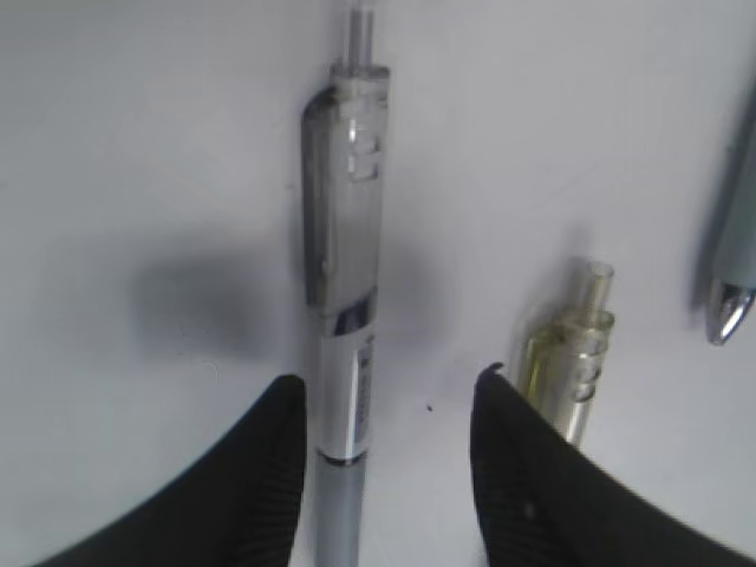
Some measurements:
| lateral move to align with the pen at pixel (345, 118) (centimeters; positive means left) | 0.8 |
